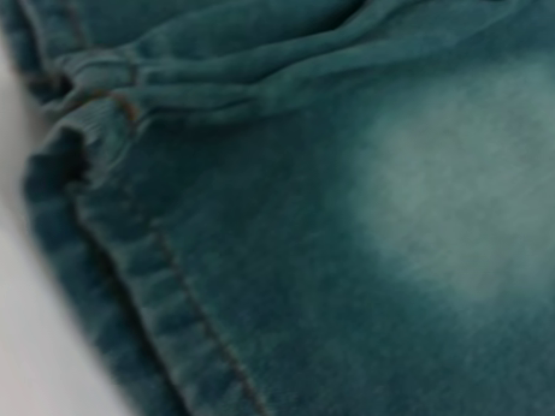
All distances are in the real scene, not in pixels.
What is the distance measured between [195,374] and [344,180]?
90mm

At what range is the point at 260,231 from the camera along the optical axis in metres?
0.228

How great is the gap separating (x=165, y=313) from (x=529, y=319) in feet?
0.451

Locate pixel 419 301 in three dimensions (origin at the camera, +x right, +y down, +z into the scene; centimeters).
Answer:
(4.8, 3.1, 24.5)

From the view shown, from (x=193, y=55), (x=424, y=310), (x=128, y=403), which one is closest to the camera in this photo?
(x=128, y=403)

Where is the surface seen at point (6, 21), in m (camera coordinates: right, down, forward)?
(-0.081, -0.056, 0.224)

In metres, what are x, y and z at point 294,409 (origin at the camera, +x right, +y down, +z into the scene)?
(0.005, 0.057, 0.207)

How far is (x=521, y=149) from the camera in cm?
30.3

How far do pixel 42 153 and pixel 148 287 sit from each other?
0.046 metres

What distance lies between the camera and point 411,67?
11.56 inches

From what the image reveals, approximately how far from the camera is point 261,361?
20.9cm

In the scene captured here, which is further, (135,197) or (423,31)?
(423,31)

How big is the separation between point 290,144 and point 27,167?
90mm

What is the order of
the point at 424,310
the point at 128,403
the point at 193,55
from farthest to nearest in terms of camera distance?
the point at 424,310
the point at 193,55
the point at 128,403

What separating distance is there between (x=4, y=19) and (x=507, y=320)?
19.3 centimetres

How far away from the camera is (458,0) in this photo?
0.922 ft

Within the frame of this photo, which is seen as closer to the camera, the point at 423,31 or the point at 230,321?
the point at 230,321

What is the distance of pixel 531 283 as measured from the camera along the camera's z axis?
0.896 feet

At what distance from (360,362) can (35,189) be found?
0.107m

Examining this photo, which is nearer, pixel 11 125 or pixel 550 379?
pixel 11 125

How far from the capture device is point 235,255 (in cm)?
22.0

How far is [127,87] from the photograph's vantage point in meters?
0.194

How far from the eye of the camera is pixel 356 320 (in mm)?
230
